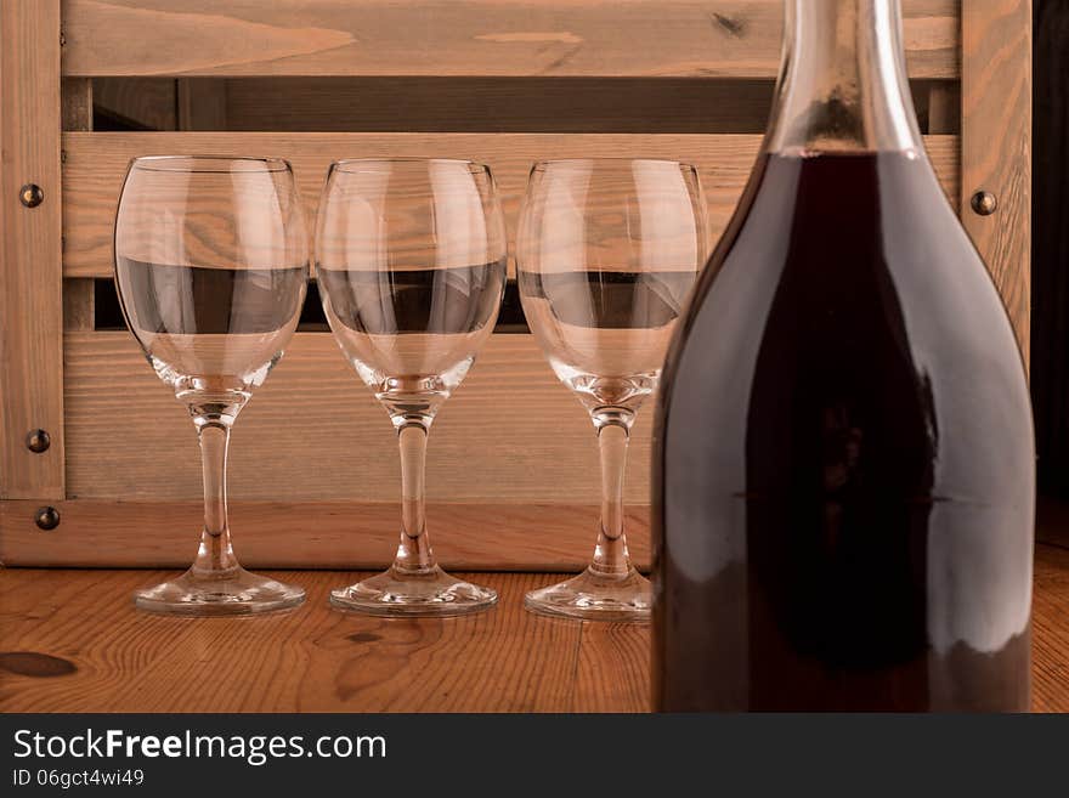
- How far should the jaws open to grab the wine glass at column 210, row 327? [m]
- about 0.061 m
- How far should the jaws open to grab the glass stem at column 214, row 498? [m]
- about 0.008 m
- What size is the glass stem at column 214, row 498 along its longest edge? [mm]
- about 63 mm
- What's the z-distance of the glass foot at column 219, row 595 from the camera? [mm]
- about 840 mm
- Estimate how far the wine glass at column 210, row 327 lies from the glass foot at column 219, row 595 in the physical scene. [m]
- about 0.106 m
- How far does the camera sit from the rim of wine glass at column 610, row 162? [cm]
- about 81.0 cm
